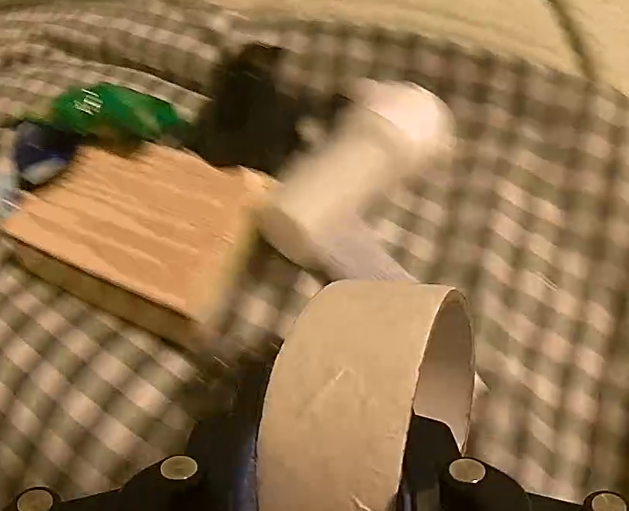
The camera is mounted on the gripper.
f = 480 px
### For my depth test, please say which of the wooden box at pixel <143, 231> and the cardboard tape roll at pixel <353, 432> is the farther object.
Looks like the wooden box.

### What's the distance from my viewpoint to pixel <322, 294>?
Around 10.9 cm.

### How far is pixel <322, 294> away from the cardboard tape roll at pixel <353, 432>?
Roughly 3.7 cm.

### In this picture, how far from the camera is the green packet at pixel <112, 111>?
I'd say 19.9 cm.

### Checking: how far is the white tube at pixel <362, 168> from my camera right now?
Approximately 19.0 cm.

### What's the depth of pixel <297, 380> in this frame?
It's roughly 8.8 cm from the lens.

